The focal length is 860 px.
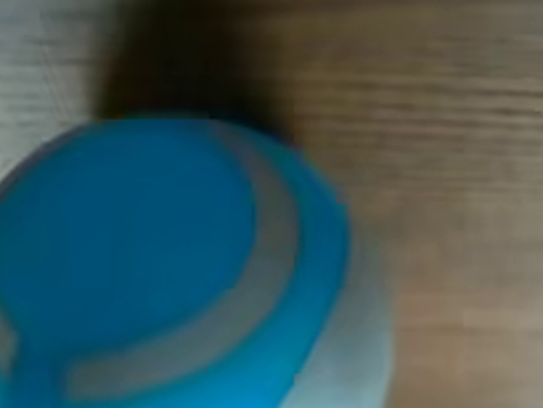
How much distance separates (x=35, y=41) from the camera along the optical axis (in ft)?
0.412

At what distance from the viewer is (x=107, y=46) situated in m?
0.125

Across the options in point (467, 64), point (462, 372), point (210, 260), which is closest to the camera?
point (210, 260)

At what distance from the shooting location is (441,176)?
133 mm

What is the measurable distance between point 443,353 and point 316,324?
69 mm

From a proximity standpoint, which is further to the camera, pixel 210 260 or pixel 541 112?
pixel 541 112

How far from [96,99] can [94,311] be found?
0.046m

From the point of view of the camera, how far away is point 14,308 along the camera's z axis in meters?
0.097

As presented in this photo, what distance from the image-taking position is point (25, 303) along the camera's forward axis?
9.7 centimetres

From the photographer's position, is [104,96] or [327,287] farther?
[104,96]

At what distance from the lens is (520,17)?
0.374 ft

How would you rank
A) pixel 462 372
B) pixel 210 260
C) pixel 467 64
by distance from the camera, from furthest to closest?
pixel 462 372 > pixel 467 64 > pixel 210 260

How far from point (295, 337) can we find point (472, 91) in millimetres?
48

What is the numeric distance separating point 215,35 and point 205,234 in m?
0.036

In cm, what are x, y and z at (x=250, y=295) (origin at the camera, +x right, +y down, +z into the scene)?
(-0.2, 1.0, 9.5)

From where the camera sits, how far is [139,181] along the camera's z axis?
101 millimetres

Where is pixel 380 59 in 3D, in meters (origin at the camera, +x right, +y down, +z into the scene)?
(0.015, -0.020, 0.121)

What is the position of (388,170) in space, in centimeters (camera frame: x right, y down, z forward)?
(1.8, -0.5, 13.3)

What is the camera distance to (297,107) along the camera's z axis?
0.418 ft

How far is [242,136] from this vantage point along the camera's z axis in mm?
109

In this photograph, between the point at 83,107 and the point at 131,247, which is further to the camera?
the point at 83,107

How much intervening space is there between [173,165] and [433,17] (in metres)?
0.041
